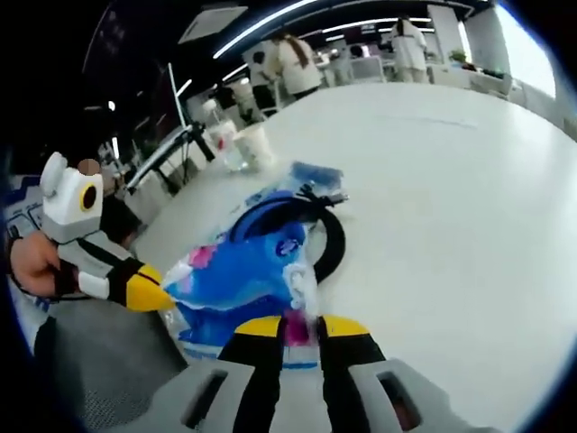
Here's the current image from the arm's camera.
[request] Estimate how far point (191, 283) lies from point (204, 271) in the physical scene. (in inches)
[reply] 0.7 in
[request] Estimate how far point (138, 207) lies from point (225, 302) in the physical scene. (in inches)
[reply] 67.0 in
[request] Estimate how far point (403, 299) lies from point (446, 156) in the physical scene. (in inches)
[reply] 9.1 in
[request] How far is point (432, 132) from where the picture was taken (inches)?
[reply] 10.4 in
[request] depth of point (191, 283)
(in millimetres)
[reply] 149 mm
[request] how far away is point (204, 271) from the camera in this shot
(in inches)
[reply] 6.2 in
